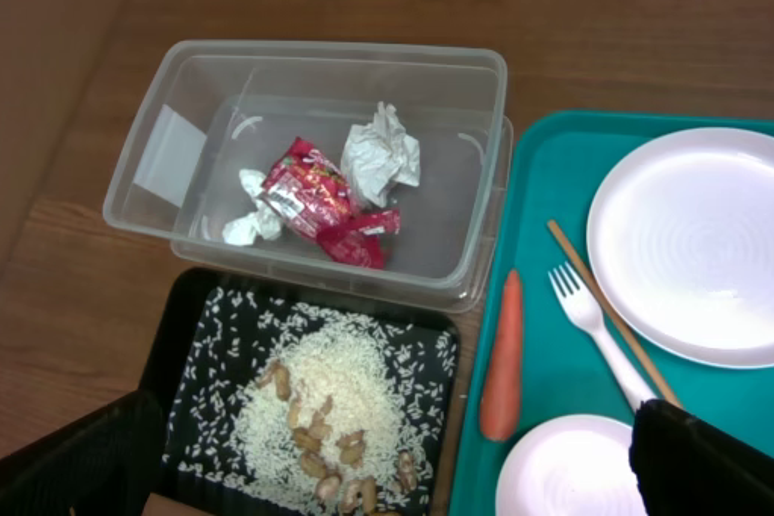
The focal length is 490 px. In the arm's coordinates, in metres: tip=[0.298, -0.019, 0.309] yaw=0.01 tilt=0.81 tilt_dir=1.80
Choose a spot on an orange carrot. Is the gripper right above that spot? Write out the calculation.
Orange carrot: pixel (500, 401)
Going straight down, the gripper lands at: (485, 416)
Gap right in the image ≈ 0.011 m
Gap up in the image ≈ 0.010 m
Image right, in the arm's axes = (cos(yaw), sin(yaw)) = (cos(0.01), sin(0.01)) = (1.000, 0.010)
Image up, in the arm's axes = (-sin(yaw), cos(yaw)) = (-0.010, 1.000)
Move = gap right × image right + gap up × image up = 0.011 × (1.000, 0.010) + 0.010 × (-0.010, 1.000) = (0.011, 0.010) m
New position = tip + move = (0.298, -0.019) + (0.011, 0.010) = (0.309, -0.009) m
Length of the move = √(0.011² + 0.010²) = 0.015 m
Lined up (within 0.02 m)? 0.015 < 0.02, so yes
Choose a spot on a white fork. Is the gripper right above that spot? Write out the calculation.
White fork: pixel (577, 303)
Going straight down, the gripper lands at: (485, 416)
Gap right in the image ≈ 0.075 m
Gap up in the image ≈ 0.084 m
Image right, in the arm's axes = (cos(yaw), sin(yaw)) = (cos(0.01), sin(0.01)) = (1.000, 0.010)
Image up, in the arm's axes = (-sin(yaw), cos(yaw)) = (-0.010, 1.000)
Move = gap right × image right + gap up × image up = 0.075 × (1.000, 0.010) + 0.084 × (-0.010, 1.000) = (0.074, 0.085) m
New position = tip + move = (0.298, -0.019) + (0.074, 0.085) = (0.372, 0.066) m
Length of the move = √(0.074² + 0.085²) = 0.113 m
Lined up (within 0.02 m)? 0.113 ≥ 0.02, so no
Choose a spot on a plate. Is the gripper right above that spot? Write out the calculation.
Plate: pixel (733, 251)
Going straight down, the gripper lands at: (485, 416)
Gap right in the image ≈ 0.192 m
Gap up in the image ≈ 0.119 m
Image right, in the arm's axes = (cos(yaw), sin(yaw)) = (cos(0.01), sin(0.01)) = (1.000, 0.010)
Image up, in the arm's axes = (-sin(yaw), cos(yaw)) = (-0.010, 1.000)
Move = gap right × image right + gap up × image up = 0.192 × (1.000, 0.010) + 0.119 × (-0.010, 1.000) = (0.191, 0.121) m
New position = tip + move = (0.298, -0.019) + (0.191, 0.121) = (0.489, 0.102) m
Length of the move = √(0.191² + 0.121²) = 0.226 m
Lined up (within 0.02 m)? 0.226 ≥ 0.02, so no
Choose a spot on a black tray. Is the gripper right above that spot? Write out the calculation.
Black tray: pixel (197, 492)
Going straight down, the gripper lands at: (485, 416)
Gap right in the image ≈ -0.250 m
Gap up in the image ≈ -0.065 m
Image right, in the arm's axes = (cos(yaw), sin(yaw)) = (cos(0.01), sin(0.01)) = (1.000, 0.010)
Image up, in the arm's axes = (-sin(yaw), cos(yaw)) = (-0.010, 1.000)
Move = gap right × image right + gap up × image up = -0.250 × (1.000, 0.010) + (-0.065) × (-0.010, 1.000) = (-0.249, -0.068) m
New position = tip + move = (0.298, -0.019) + (-0.249, -0.068) = (0.049, -0.087) m
Length of the move = √((-0.249)² + (-0.068)²) = 0.258 m
Lined up (within 0.02 m)? 0.258 ≥ 0.02, so no
